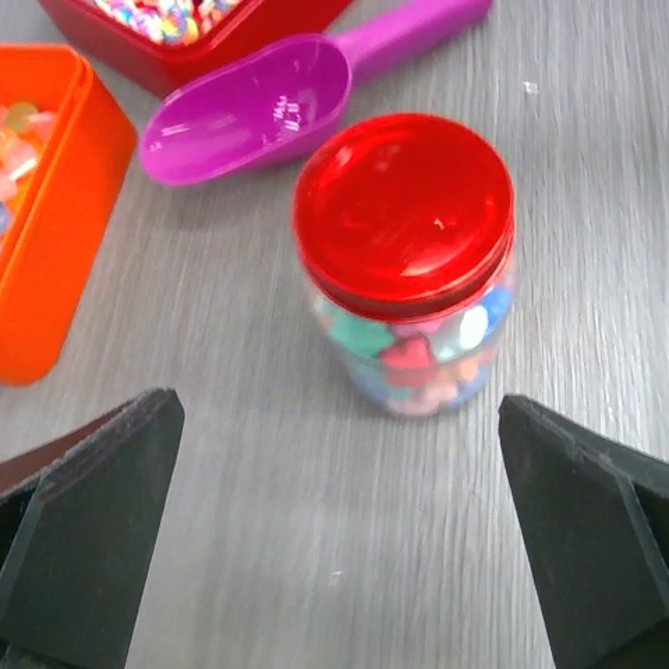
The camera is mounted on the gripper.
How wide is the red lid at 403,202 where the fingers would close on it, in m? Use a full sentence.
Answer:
The red lid at 403,202 is roughly 0.061 meters across.
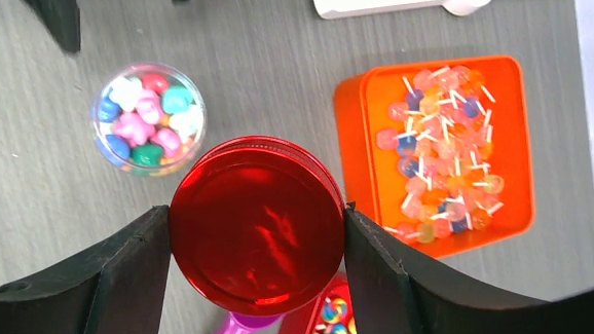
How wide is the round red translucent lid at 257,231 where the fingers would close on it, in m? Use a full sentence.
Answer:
The round red translucent lid at 257,231 is roughly 0.060 meters across.
